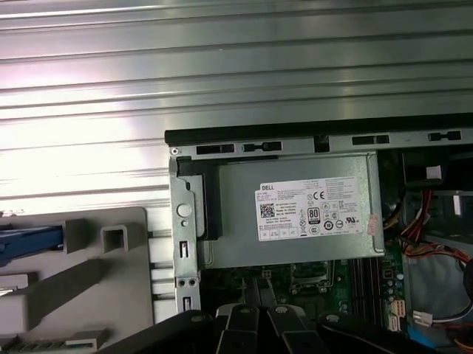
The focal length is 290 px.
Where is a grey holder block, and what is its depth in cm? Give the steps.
Location: (126, 236)
Opposite edges: (101, 240), (142, 235)
Size in the image = √((142 - 101)² + (240 - 235)²) = 41 px
Real size ≈ 5.0 cm
Distance = focal length · real size / size in the image = 290 · 5.0 / 41 = 35.4 cm
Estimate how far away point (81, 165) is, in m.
0.376
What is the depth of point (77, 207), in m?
0.374
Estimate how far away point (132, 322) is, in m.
0.360
